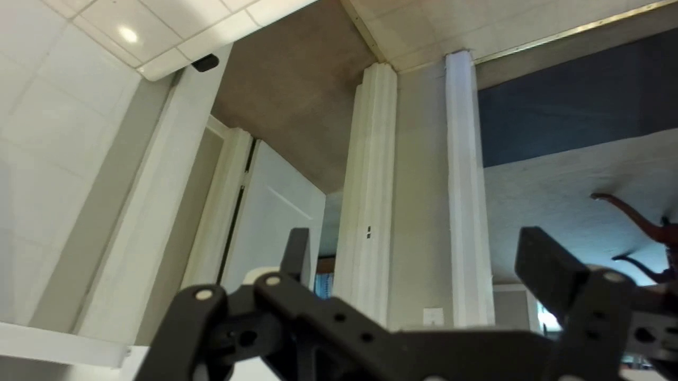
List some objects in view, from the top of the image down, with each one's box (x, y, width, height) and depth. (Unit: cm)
- white door: [221, 141, 105, 152]; 255.7 cm
- white light switch: [423, 307, 21, 19]; 127.3 cm

